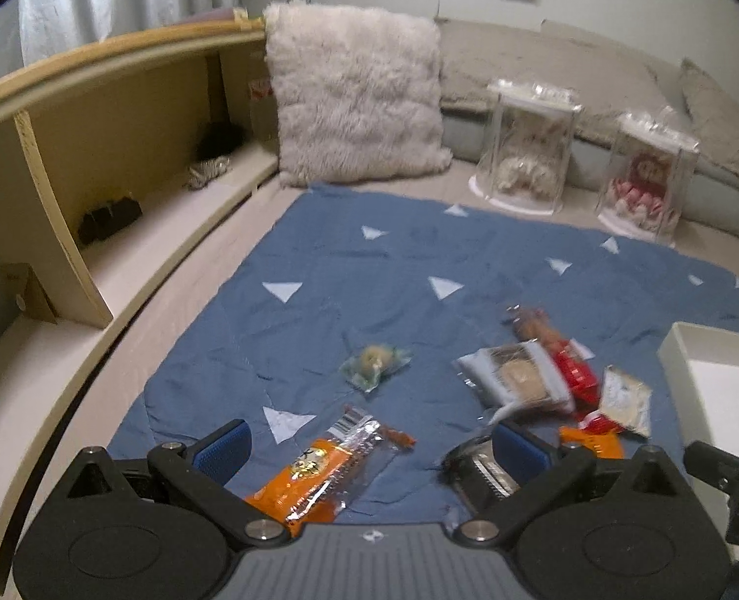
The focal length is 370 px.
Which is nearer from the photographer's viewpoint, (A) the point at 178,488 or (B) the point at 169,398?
(A) the point at 178,488

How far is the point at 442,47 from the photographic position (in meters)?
0.72

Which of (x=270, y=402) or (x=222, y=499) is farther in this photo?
(x=270, y=402)

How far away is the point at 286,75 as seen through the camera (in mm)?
523

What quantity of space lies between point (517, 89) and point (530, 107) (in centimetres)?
5.8

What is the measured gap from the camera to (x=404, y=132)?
24.03 inches

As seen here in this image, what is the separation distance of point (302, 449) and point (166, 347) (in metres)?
0.18

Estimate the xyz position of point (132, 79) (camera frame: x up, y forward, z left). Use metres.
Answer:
(0.436, 0.490, 0.445)

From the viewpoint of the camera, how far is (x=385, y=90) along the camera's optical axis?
0.56 m

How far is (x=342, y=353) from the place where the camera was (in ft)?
1.06

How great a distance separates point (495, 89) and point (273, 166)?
0.43 metres

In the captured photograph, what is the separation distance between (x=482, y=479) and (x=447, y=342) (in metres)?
0.15

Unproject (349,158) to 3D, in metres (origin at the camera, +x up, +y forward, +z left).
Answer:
(0.243, 0.592, 0.035)

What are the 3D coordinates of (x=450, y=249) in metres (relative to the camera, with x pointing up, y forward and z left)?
(0.067, 0.463, -0.104)

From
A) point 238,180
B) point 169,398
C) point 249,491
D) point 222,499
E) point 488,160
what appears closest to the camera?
point 222,499

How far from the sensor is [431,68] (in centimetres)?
61.7

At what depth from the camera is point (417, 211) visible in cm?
53.1

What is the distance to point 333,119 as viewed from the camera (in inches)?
21.86

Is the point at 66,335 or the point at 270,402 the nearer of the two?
the point at 270,402

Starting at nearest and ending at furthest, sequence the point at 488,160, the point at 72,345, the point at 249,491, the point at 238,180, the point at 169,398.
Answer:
1. the point at 249,491
2. the point at 169,398
3. the point at 72,345
4. the point at 238,180
5. the point at 488,160

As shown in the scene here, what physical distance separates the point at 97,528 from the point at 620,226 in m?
0.78

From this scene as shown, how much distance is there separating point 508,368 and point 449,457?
10.1 cm

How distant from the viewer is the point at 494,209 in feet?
2.03
